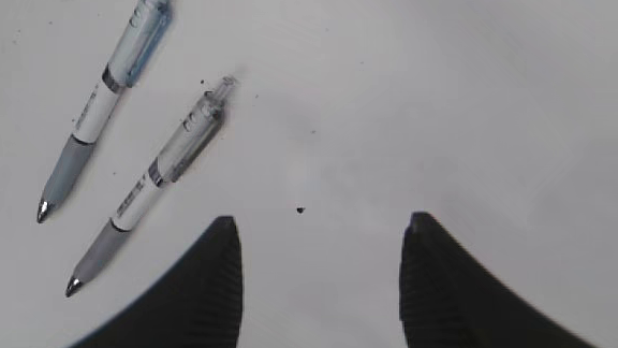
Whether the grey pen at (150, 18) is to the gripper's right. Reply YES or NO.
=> NO
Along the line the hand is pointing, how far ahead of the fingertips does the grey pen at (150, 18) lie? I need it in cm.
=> 14.9 centimetres
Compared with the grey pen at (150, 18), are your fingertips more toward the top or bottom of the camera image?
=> bottom
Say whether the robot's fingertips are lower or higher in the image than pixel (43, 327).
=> higher
